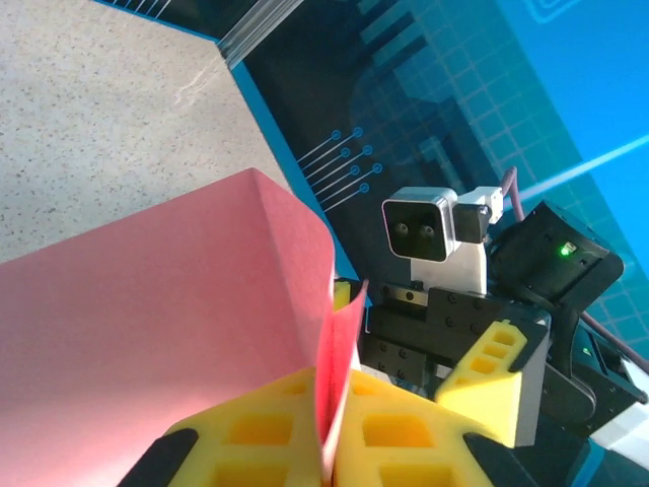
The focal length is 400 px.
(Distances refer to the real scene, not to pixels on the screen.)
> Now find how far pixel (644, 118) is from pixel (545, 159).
12.6 cm
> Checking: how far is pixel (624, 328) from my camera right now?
59.0 cm
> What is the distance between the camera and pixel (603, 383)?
27.6 cm
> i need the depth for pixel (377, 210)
72.9 cm
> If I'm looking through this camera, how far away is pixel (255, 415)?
6.9 cm
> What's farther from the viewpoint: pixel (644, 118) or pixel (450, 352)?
pixel (644, 118)
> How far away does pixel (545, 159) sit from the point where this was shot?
59.2 cm
